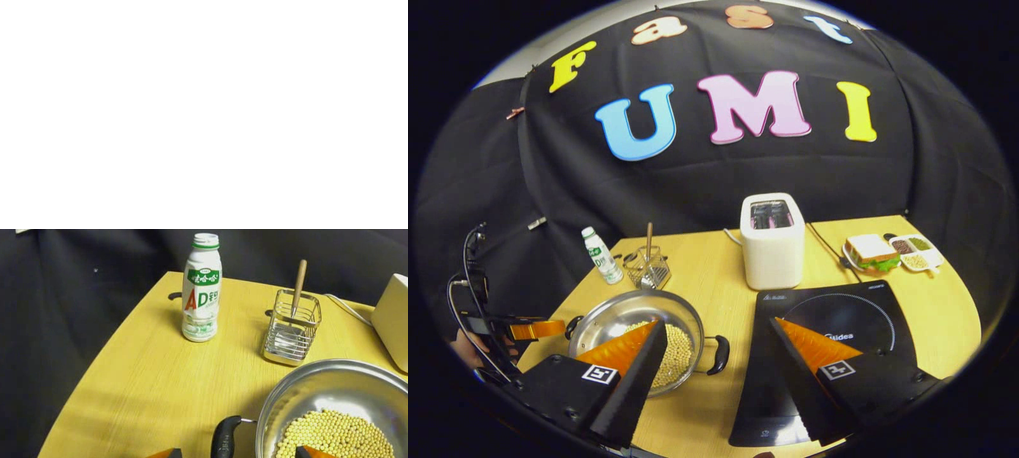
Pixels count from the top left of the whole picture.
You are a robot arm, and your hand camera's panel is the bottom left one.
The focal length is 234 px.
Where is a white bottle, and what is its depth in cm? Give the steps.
Location: (200, 290)
Endpoints: (183, 286), (220, 289)
Apparent size = √((220 − 183)² + (289 − 286)²) = 37 px
Actual size ≈ 5.7 cm
Distance from the camera = focal length × actual size / apparent size = 234 × 5.7 / 37 = 36.0 cm
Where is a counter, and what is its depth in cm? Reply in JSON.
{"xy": [151, 385], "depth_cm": 31.4}
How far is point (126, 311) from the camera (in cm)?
72.5
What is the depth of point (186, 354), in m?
0.378
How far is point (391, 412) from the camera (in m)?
0.299
